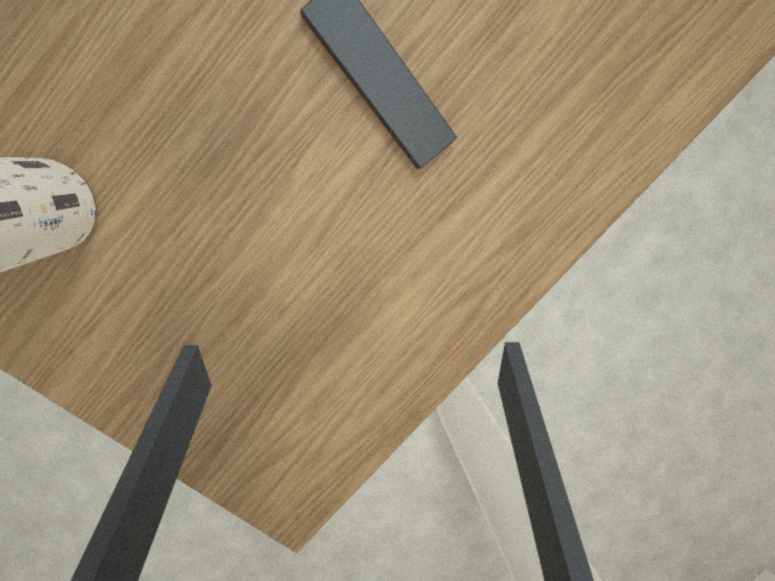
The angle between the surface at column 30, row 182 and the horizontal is 90 degrees.
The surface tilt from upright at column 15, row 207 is 0 degrees.
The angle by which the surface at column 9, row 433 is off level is 0 degrees.
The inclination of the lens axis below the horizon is 74 degrees.
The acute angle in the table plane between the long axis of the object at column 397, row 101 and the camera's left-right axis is 51 degrees.
